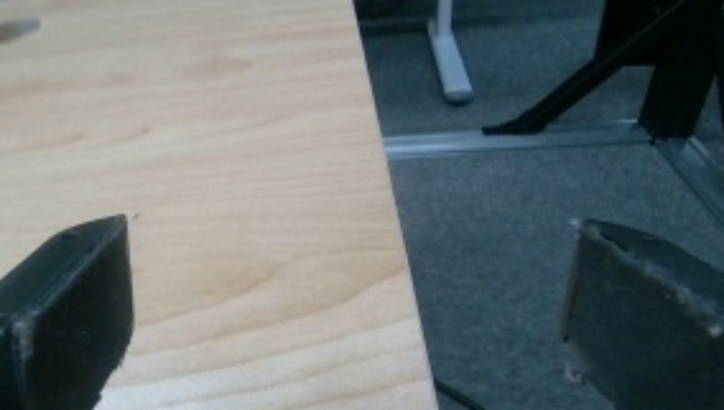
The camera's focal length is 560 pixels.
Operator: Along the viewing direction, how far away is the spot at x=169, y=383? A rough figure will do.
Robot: 15 centimeters
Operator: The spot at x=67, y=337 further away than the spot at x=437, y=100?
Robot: Nope
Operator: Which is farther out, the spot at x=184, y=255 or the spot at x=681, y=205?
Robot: The spot at x=681, y=205
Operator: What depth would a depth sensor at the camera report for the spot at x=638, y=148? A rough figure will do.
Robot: 130 centimeters
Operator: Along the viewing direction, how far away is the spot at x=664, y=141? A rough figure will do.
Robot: 129 centimeters
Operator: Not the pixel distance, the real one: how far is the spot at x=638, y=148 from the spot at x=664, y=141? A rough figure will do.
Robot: 5 centimeters
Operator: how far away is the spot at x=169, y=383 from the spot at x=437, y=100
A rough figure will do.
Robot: 142 centimeters
